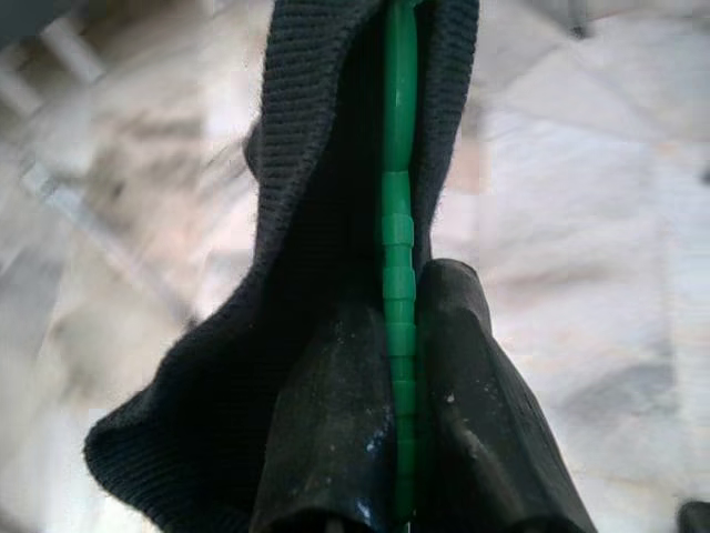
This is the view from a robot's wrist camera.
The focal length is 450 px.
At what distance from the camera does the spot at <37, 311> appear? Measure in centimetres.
91.1
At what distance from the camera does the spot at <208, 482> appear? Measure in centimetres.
7.6
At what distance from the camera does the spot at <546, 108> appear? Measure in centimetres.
91.5
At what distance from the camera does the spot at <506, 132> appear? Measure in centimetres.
90.6
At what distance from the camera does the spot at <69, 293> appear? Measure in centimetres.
91.6
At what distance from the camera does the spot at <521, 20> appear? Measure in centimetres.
101.3
